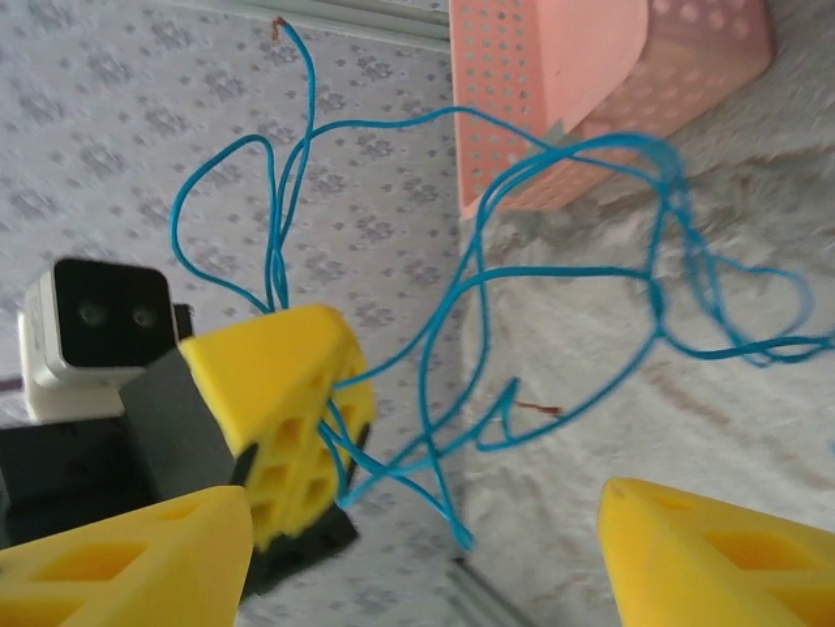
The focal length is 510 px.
[request] Determine if the end effector, advanced 20 cm along its pointing direction, would still be short of the pink basket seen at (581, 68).
[reply] Yes.
[request] The pink basket, relative to the gripper: left side or right side?
[reply] Right.
[request] Where is the pink basket vertically relative to where my hand is pointing, in the wrist camera image, in cm?
[reply] 8 cm up.
